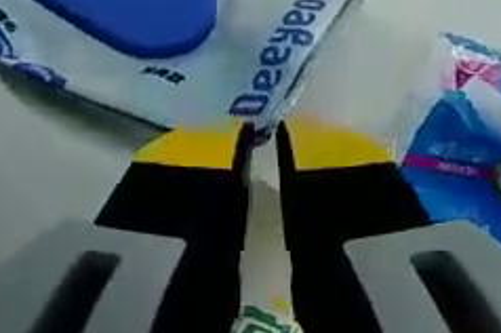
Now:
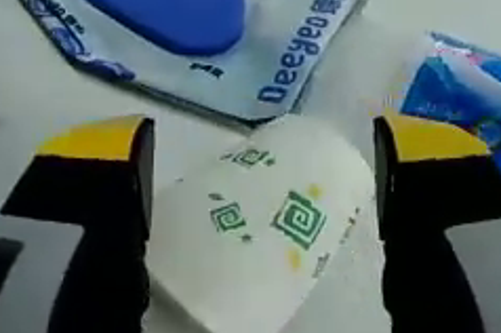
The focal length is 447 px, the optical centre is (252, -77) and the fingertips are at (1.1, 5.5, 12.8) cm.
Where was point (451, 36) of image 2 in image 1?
[471, 39]
